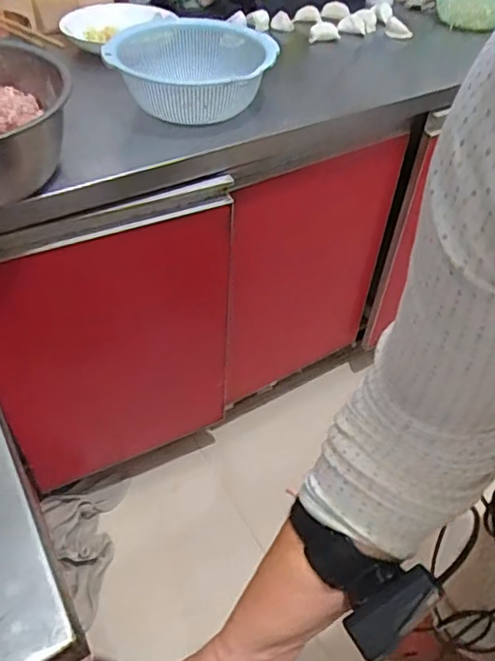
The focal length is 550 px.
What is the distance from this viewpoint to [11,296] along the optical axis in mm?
765

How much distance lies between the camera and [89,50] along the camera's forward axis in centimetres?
87.7

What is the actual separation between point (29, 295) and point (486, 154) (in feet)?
2.230

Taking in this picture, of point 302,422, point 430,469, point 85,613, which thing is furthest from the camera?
point 302,422

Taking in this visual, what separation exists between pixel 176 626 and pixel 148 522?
0.205 meters

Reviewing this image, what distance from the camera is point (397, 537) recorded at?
387 mm

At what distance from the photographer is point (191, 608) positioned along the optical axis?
1.103m

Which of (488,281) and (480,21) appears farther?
(480,21)

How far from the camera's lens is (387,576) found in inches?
15.50

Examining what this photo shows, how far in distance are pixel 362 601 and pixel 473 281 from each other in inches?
10.04

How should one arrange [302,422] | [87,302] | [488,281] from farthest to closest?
[302,422], [87,302], [488,281]

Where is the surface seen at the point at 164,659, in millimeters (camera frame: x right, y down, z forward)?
(-151, 599, 1030)

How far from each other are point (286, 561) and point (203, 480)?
87.9 centimetres

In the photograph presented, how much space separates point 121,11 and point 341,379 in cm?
97.8

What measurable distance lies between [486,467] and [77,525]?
0.964m

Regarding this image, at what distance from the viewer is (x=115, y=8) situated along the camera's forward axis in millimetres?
987

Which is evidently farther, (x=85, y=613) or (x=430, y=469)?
(x=85, y=613)

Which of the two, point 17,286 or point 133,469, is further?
point 133,469

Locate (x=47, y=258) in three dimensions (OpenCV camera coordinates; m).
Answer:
(-0.263, -0.094, 0.723)

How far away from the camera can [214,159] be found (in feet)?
2.424

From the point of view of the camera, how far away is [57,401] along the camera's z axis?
98.2 centimetres

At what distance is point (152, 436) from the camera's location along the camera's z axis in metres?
1.141

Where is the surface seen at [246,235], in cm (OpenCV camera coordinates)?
(-0.2, -15.7, 91.0)
